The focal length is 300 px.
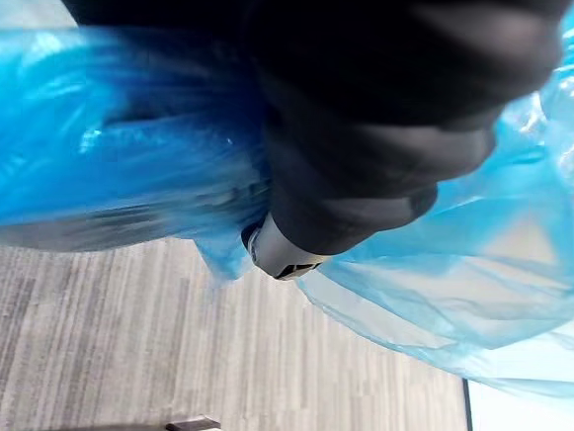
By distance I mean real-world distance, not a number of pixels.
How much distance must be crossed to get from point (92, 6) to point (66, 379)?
55.2 centimetres

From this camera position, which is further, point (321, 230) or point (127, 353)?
point (127, 353)

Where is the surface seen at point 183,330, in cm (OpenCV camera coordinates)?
(-20.8, 23.1, 59.6)

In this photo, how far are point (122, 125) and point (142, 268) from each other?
52.9 centimetres

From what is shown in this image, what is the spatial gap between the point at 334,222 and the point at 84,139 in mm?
75

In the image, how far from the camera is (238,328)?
714 millimetres

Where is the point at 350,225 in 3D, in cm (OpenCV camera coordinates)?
(1.8, 0.3, 8.4)

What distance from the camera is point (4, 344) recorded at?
0.397 m

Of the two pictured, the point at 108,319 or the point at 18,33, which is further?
the point at 108,319

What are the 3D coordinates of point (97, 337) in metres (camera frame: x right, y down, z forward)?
(-0.307, 0.198, 0.480)

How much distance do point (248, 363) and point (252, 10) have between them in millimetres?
784

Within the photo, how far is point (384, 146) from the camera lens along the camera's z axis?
6.2cm

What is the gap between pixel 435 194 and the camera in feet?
0.302

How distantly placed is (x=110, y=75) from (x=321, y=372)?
97.9 centimetres

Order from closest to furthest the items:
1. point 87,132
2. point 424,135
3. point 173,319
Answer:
point 424,135 → point 87,132 → point 173,319

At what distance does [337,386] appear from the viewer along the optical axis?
3.061ft

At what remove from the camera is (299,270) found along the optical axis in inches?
4.74

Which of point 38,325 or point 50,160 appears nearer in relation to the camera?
point 50,160

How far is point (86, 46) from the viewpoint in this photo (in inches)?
2.97

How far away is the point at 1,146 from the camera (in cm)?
8.0

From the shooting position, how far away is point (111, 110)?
3.28 inches

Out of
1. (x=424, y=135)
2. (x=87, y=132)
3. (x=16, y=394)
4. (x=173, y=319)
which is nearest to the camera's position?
(x=424, y=135)

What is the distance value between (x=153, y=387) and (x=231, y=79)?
0.610 meters
